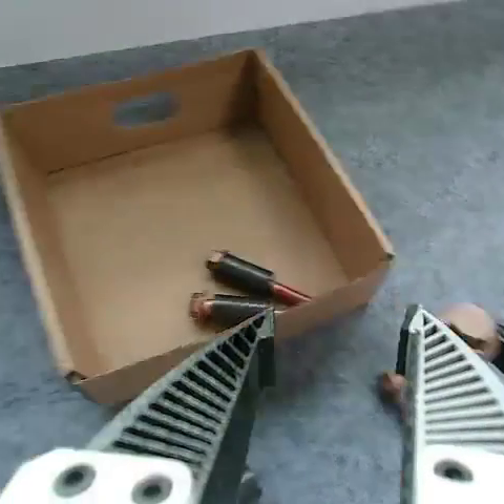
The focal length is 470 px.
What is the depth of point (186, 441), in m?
0.084
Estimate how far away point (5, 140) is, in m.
0.299
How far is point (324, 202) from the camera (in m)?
0.335
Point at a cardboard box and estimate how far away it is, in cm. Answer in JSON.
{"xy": [123, 196], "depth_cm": 36.0}
